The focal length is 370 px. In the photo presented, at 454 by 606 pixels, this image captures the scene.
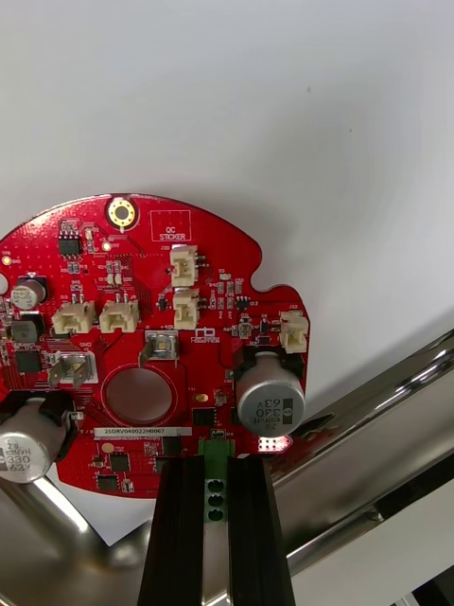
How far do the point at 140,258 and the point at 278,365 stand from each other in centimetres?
4.4

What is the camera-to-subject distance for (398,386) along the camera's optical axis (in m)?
0.132

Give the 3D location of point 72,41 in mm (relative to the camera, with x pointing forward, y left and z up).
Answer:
(93, 37, 64)

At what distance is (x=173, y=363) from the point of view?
0.101 m

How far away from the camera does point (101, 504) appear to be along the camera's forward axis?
5.19 inches

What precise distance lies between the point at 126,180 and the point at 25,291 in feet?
0.133

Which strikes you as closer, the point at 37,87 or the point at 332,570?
the point at 37,87

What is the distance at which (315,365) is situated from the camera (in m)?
0.132

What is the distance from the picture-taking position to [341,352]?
133mm

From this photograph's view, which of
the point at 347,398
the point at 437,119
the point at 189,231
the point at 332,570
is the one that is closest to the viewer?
the point at 189,231

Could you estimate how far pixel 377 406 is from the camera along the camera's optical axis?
13.1 centimetres

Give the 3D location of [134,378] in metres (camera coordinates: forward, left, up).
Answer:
(0.101, 0.023, -0.023)

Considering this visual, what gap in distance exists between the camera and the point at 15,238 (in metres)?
0.088

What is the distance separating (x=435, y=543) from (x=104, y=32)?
9.68 inches

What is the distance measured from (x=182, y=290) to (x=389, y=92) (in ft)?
0.280

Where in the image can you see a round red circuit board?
(142, 349)

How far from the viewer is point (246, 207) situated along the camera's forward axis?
0.112 metres

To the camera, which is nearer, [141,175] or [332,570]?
[141,175]
